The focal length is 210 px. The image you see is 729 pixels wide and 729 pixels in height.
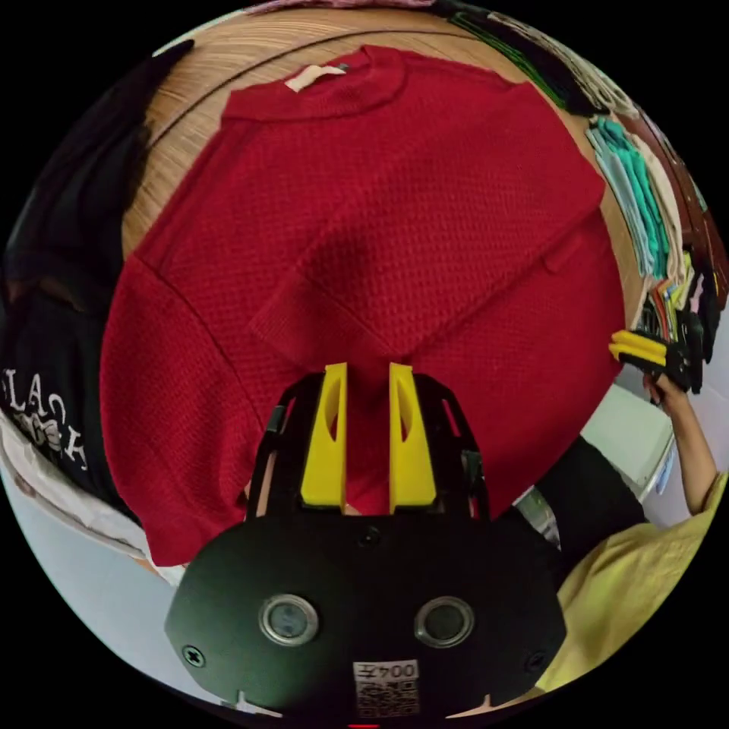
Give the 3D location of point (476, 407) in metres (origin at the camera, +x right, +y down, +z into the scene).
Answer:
(0.120, 0.038, 0.213)

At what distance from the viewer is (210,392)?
0.528 feet

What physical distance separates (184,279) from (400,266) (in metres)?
0.176

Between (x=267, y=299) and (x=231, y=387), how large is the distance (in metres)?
0.082

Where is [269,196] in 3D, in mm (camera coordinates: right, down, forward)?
(-75, -135, 121)

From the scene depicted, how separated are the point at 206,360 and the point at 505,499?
0.453 metres

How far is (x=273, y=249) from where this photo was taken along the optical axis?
0.451ft

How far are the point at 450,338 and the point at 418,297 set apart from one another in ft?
0.167

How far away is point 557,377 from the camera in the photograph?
219mm

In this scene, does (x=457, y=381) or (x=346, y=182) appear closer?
(x=346, y=182)

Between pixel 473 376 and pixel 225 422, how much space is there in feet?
0.809

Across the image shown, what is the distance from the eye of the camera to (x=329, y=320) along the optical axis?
159mm

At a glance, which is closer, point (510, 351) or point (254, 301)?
point (254, 301)

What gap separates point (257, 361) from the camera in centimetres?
16.2

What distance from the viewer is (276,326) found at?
154mm

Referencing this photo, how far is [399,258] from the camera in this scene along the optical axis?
0.145 m

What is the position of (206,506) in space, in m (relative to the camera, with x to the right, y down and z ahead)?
(-0.192, 0.161, 0.183)

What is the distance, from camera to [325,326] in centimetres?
16.0

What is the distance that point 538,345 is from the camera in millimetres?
199

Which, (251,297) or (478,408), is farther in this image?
(478,408)

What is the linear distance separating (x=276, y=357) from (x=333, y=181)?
14.7 cm
